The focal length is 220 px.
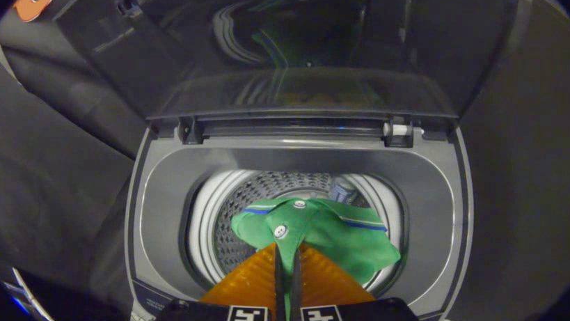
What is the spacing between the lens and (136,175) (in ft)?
0.712

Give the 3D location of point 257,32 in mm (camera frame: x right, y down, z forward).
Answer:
(-20, -103, 132)

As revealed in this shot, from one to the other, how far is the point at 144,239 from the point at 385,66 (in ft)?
0.988

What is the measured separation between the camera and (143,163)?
228mm

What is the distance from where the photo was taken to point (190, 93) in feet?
0.641

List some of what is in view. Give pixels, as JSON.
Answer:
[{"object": "green buttoned shirt", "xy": [326, 230]}]

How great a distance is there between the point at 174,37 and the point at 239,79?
0.072 meters

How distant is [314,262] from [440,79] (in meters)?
0.186

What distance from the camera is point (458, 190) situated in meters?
0.162

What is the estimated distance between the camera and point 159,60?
0.505 ft

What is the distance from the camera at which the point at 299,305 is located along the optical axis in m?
0.076

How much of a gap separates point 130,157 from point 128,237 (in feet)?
2.837

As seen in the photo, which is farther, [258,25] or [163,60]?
[163,60]

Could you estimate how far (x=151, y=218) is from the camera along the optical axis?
0.215m

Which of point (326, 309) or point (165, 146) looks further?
point (165, 146)

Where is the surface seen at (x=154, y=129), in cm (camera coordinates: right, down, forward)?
(-16.4, -4.4, 24.5)

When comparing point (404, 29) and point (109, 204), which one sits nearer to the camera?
point (404, 29)

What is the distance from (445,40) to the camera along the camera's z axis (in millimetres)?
106
